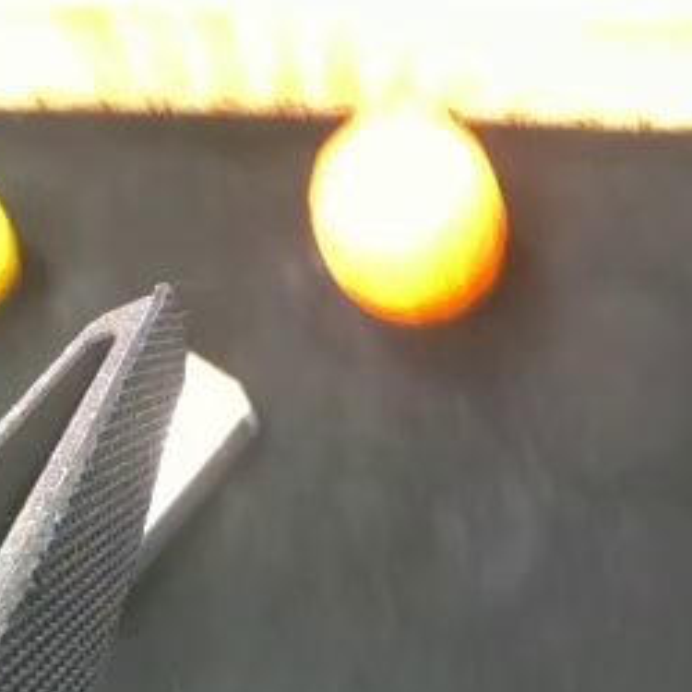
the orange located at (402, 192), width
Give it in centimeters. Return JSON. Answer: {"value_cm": 6.8}
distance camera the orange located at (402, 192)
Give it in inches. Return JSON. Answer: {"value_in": 12.3}
